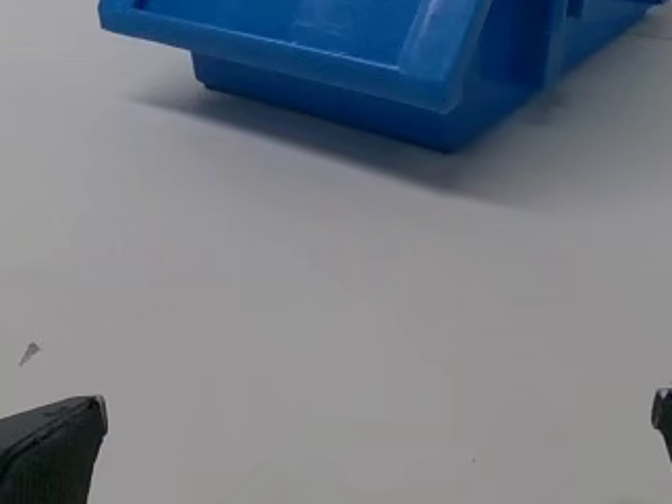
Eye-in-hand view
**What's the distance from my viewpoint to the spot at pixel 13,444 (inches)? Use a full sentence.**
Measured from the camera, the spot at pixel 13,444 is 3.0 in away.

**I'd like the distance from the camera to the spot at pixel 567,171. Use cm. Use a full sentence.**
The range from the camera to the spot at pixel 567,171 is 21.6 cm.

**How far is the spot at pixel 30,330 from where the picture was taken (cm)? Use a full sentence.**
The distance between the lens and the spot at pixel 30,330 is 16.6 cm.

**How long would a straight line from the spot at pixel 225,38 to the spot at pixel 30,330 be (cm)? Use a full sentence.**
The distance separating the spot at pixel 225,38 and the spot at pixel 30,330 is roughly 9.7 cm.

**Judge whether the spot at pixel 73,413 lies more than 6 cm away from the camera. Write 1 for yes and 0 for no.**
1

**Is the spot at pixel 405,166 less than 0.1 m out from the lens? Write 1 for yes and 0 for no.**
0

